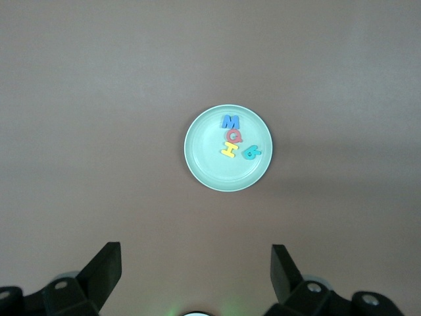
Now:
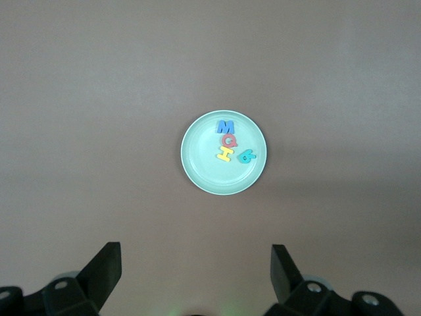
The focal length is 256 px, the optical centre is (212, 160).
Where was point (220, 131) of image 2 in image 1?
[225, 126]
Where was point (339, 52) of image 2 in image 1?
[350, 46]
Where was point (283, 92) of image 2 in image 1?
[291, 87]
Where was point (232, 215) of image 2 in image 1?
[235, 212]
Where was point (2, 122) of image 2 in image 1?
[1, 113]
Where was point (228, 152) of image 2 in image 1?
[233, 148]
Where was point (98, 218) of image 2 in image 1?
[99, 212]
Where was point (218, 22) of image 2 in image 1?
[224, 13]
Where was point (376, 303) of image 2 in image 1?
on the gripper
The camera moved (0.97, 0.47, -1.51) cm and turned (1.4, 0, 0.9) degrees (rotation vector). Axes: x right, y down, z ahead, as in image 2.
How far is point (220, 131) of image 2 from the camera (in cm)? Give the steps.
In image 1: (225, 126)
Lens distortion: small
Corrected for the turn = (225, 126) rotated by (-1.4, 0, -0.9) degrees = (224, 132)
Shift in x = 224 − 220 = 4 px, too small to triangulate
Depth ≈ 60.3 cm
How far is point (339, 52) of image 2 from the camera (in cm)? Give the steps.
In image 1: (350, 46)
Lens distortion: small
Corrected for the turn = (350, 46) rotated by (-1.4, 0, -0.9) degrees = (347, 51)
Shift in x = 347 − 339 = 8 px, too small to triangulate
Depth ≈ 57.1 cm
